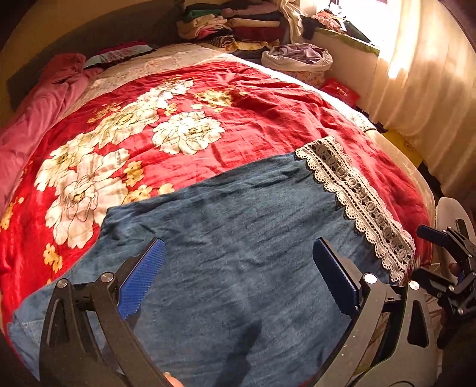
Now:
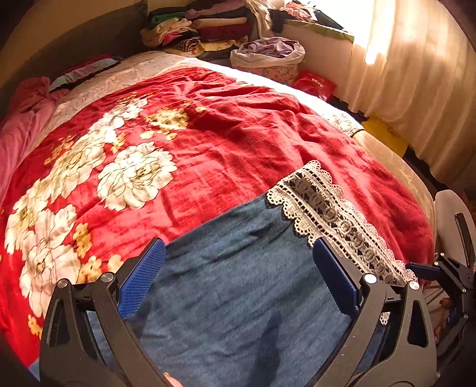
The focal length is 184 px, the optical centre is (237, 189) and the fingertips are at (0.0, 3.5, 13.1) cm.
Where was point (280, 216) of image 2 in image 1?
[304, 165]
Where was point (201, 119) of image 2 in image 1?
[243, 100]
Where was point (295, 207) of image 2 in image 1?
[315, 163]
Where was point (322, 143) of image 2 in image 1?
[339, 130]
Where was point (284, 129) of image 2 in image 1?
[309, 115]
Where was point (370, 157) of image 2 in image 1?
[377, 147]
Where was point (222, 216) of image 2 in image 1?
[261, 160]
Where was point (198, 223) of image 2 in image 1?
[242, 165]
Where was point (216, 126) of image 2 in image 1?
[256, 107]
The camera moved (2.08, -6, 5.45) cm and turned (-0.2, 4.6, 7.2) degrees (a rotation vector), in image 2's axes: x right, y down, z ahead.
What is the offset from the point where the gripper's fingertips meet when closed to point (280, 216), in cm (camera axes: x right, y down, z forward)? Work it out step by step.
In image 1: (304, 165)
Lens distortion: small
Without the rotation = (304, 165) rotated by (0.2, -4.6, -7.2) degrees = (284, 158)
Shift in y = 158 - 216 = -58 px
Pixels from centre = 158 - 189 = -31 px
Depth = (focal length × move down - pixels from centre × move ahead) / shift = (184 × (-6) - (-31) × 5.45) / (-58) = (-1104 - (-168.95)) / (-58) = -935.05 / (-58) = 16.1 cm
Right of the camera = (x - centre x) × depth / focal length = (280 - 237) × 16.1 / 184 = 3.8 cm
Down from the camera = (y - centre y) × depth / focal length = (216 - 189) × 16.1 / 184 = 2.4 cm
From the fingertips = (right, down, depth) - fingertips = (3.8, 2.4, 16.1) - (0.0, 3.5, 13.1) = (3.8, -1.1, 3.0) cm
Between the fingers? no
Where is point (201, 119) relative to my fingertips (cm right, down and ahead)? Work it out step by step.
In image 1: (243, 100)
Lens distortion: too large to triangulate
Estimated depth ≈ 26.2 cm
Right of the camera ≈ -5.5 cm
Down from the camera ≈ -10.7 cm
From the fingertips = (right, down, depth) - fingertips = (-5.5, -10.7, 26.2) - (0.0, 3.5, 13.1) = (-5.5, -14.2, 13.1) cm
Between the fingers? no
